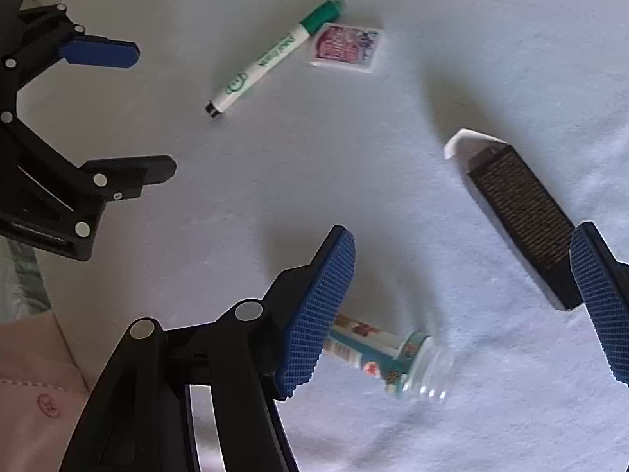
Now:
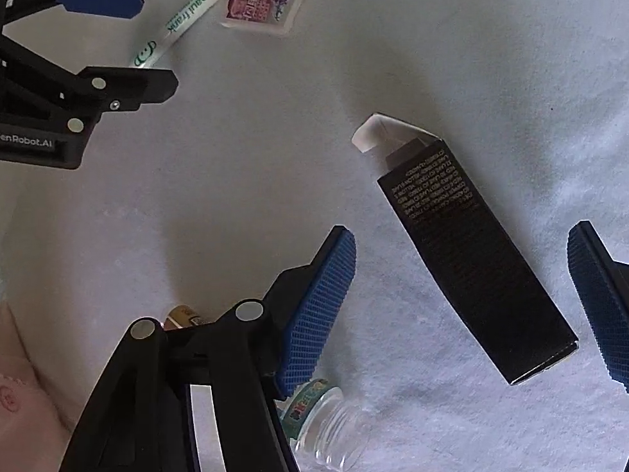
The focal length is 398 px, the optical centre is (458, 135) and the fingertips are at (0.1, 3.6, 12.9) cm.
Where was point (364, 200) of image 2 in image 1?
[446, 194]
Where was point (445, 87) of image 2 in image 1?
[502, 112]
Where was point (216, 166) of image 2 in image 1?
[316, 175]
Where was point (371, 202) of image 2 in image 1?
[453, 195]
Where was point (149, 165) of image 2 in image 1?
[246, 177]
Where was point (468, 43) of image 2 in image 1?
[516, 80]
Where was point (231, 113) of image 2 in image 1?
[328, 133]
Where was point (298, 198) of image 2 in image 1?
[392, 197]
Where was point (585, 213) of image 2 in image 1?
[605, 197]
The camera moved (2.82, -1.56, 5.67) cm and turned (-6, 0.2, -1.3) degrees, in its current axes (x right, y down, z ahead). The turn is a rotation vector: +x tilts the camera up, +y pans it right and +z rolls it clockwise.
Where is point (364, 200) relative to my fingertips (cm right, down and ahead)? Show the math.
Match in image 1: (446, 194)
Lens distortion: small
Corrected for the turn = (446, 194) rotated by (6, -0.2, 1.3) degrees = (444, 152)
Disparity in x = 444 - 364 = 80 px
Pixels from centre = 444 - 458 = -14 px
Depth = (focal length × move right - pixels from centre × move ahead) / disparity = (398 × 2.82 - (-14) × 5.67) / 80 = (1122.36 - (-79.38)) / 80 = 1201.74 / 80 = 15.0 cm
Right of the camera ≈ -3.7 cm
Down from the camera ≈ 2.5 cm
Offset = (right, down, depth) - fingertips = (-3.7, 2.5, 15.0) - (0.1, 3.6, 12.9) = (-3.8, -1.1, 2.1) cm
If I closed now, would that point be between the fingertips? no
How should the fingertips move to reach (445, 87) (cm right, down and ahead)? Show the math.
Match in image 1: (502, 112)
Lens distortion: small
Corrected for the turn = (502, 112) rotated by (6, -0.2, 1.3) degrees = (502, 71)
Disparity in x = 502 - 445 = 57 px
Pixels from centre = 502 - 458 = 44 px
Depth = (focal length × move right - pixels from centre × move ahead) / disparity = (398 × 2.82 - 44 × 5.67) / 57 = (1122.36 - 249.48) / 57 = 872.88 / 57 = 15.3 cm
Right of the camera = (x - centre x) × depth / focal length = (445 - 458) × 15.3 / 398 = -0.5 cm
Down from the camera = (y - centre y) × depth / focal length = (87 - 135) × 15.3 / 398 = -1.8 cm
Offset = (right, down, depth) - fingertips = (-0.5, -1.8, 15.3) - (0.1, 3.6, 12.9) = (-0.6, -5.4, 2.4) cm
If I closed now, would that point be between the fingertips? no
